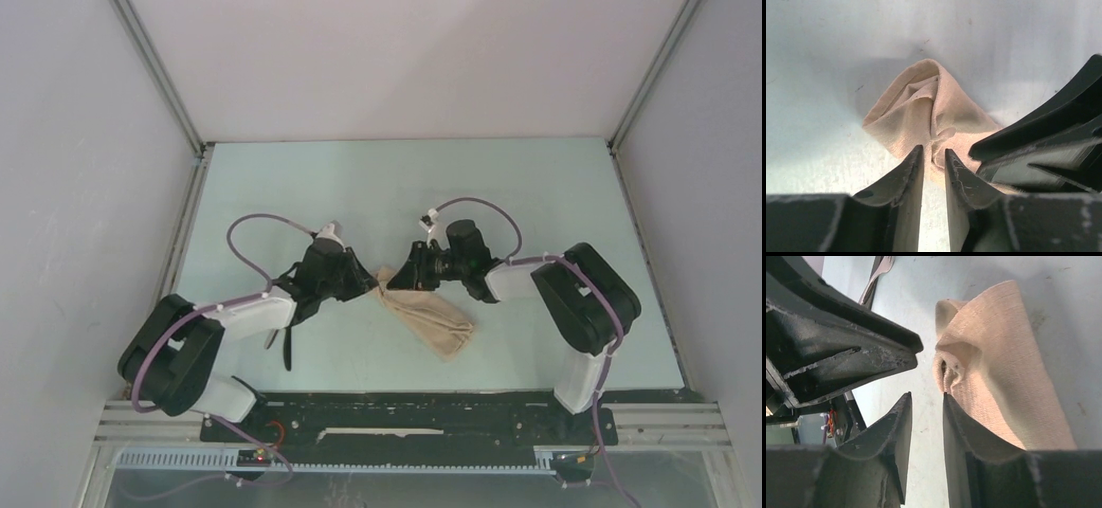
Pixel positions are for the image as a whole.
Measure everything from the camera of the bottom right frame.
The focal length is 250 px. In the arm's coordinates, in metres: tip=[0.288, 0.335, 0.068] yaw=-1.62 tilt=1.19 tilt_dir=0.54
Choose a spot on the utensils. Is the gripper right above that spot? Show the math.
Utensils: pixel (878, 273)
Where the gripper would land: (970, 393)
Gap right in the picture ≈ -0.169 m
Gap up in the picture ≈ 0.135 m
Picture right, in the arm's axes = (cos(yaw), sin(yaw)) = (cos(-1.62), sin(-1.62)) = (-0.049, -0.999)
Picture up, in the arm's axes = (-sin(yaw), cos(yaw)) = (0.999, -0.049)
Move = gap right × picture right + gap up × picture up = -0.169 × (-0.049, -0.999) + 0.135 × (0.999, -0.049) = (0.143, 0.162) m
Target = tip + move = (0.288, 0.335) + (0.143, 0.162) = (0.431, 0.497) m
Length of the move = √(0.143² + 0.162²) = 0.216 m
Lined up (within 0.02 m)? 0.216 ≥ 0.02, so no
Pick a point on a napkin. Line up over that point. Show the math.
Napkin: pixel (998, 363)
Where the gripper would land: (970, 393)
Gap right in the picture ≈ 0.028 m
Gap up in the picture ≈ 0.020 m
Picture right, in the arm's axes = (cos(yaw), sin(yaw)) = (cos(-1.62), sin(-1.62)) = (-0.049, -0.999)
Picture up, in the arm's axes = (-sin(yaw), cos(yaw)) = (0.999, -0.049)
Move = gap right × picture right + gap up × picture up = 0.028 × (-0.049, -0.999) + 0.020 × (0.999, -0.049) = (0.019, -0.029) m
Target = tip + move = (0.288, 0.335) + (0.019, -0.029) = (0.307, 0.306) m
Length of the move = √(0.019² + (-0.029)²) = 0.035 m
Lined up before the move (within 0.02 m)? 0.035 ≥ 0.02, so no
